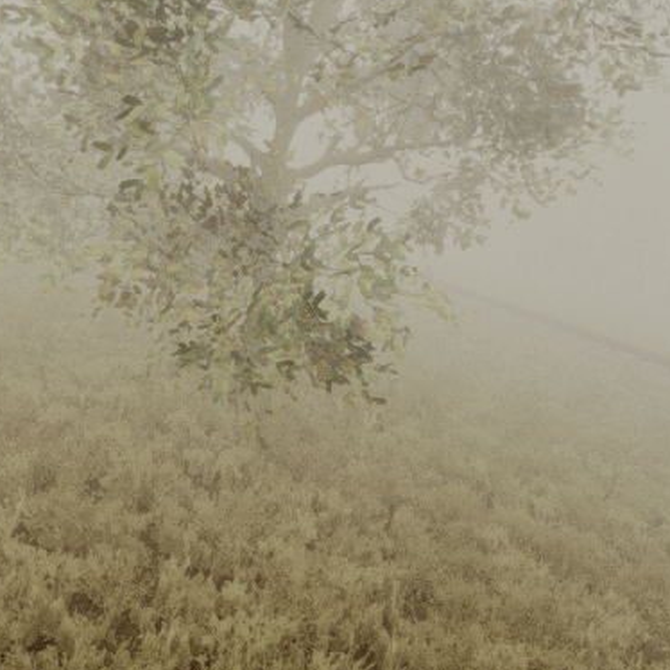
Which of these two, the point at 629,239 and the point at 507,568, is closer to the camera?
the point at 507,568

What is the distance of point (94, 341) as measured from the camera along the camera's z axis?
11104mm

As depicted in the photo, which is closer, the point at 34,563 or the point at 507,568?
the point at 34,563

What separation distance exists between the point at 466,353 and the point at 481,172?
384 inches

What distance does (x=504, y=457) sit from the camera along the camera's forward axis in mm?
11164

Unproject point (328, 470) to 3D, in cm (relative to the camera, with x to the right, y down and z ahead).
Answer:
(-14, 180, 820)

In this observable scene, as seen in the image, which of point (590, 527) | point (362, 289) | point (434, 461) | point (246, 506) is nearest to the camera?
point (362, 289)

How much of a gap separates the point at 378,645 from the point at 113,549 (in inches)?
106

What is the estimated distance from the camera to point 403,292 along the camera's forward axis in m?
6.51

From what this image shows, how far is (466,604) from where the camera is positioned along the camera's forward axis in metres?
6.45

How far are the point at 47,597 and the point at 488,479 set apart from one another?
6.43 m

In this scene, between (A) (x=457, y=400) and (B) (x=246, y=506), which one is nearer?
(B) (x=246, y=506)

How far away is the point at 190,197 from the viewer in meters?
5.79

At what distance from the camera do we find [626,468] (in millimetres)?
11502

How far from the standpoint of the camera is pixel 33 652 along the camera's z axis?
445 centimetres

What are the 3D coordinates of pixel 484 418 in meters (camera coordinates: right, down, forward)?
(3.15, 1.72, 13.35)

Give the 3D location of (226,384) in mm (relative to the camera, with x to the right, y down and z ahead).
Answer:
(-1282, 545, 6638)

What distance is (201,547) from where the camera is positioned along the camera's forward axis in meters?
6.15

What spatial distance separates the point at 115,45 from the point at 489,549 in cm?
720

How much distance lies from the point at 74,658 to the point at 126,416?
14.5 feet

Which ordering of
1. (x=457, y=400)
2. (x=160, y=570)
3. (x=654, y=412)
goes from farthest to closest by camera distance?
(x=654, y=412) → (x=457, y=400) → (x=160, y=570)
